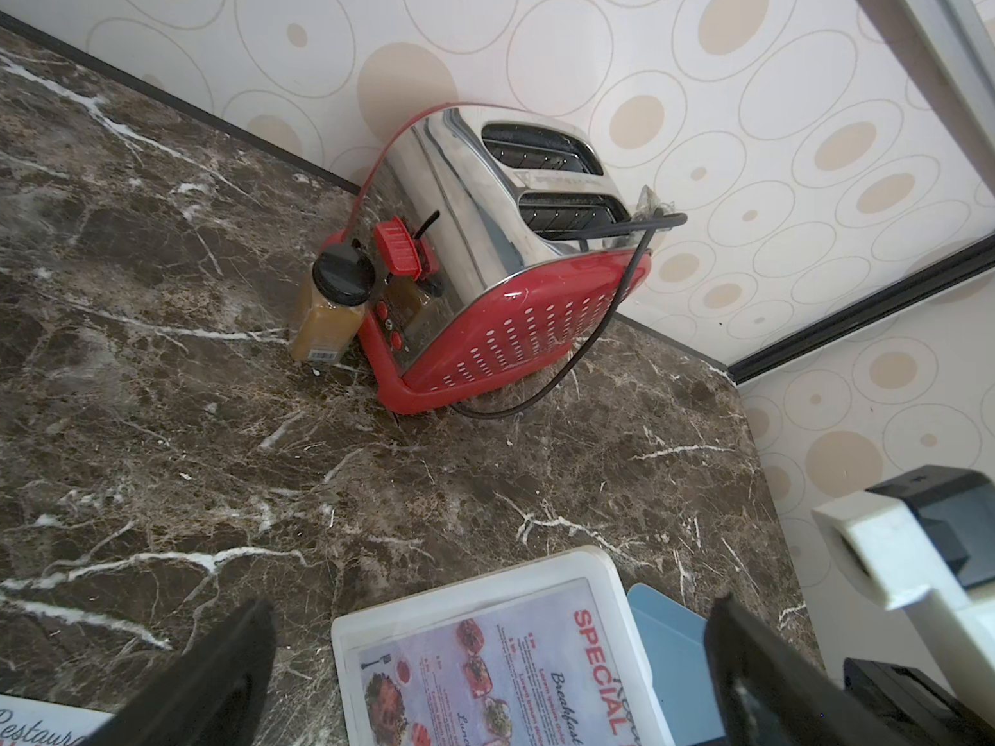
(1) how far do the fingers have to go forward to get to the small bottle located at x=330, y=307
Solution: The remaining forward travel before the fingers are even with the small bottle located at x=330, y=307 is 23.9 centimeters.
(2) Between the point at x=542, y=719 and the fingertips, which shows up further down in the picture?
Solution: The point at x=542, y=719 is further down in the picture.
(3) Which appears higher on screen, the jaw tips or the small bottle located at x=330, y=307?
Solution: The small bottle located at x=330, y=307 is higher in the shot.
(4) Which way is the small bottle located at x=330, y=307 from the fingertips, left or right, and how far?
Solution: The off-center distance of the small bottle located at x=330, y=307 from the gripper centerline is 11.4 centimeters left.
